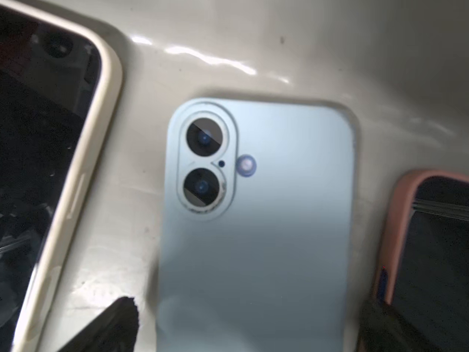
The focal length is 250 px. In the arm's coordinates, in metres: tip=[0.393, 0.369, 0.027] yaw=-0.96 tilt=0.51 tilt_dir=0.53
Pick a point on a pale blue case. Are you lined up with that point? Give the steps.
Pale blue case: pixel (254, 258)
Spot straight below the gripper: (254, 308)
Offset right in the picture ≈ 0.000 m
Offset up in the picture ≈ 0.019 m
Picture right, in the arm's axes = (cos(yaw), sin(yaw)) = (cos(-0.96), sin(-0.96)) = (0.574, -0.819)
Picture up, in the arm's axes = (-sin(yaw), cos(yaw)) = (0.819, 0.574)
Move = offset right · picture right + offset up · picture up = 0.000 · (0.574, -0.819) + 0.019 · (0.819, 0.574) = (0.016, 0.011) m
New position = tip + move = (0.393, 0.369) + (0.016, 0.011) = (0.409, 0.380) m
Length of the move = √(0.016² + 0.011²) = 0.019 m
Lined up (within 0.02 m)? 0.019 < 0.02, so yes
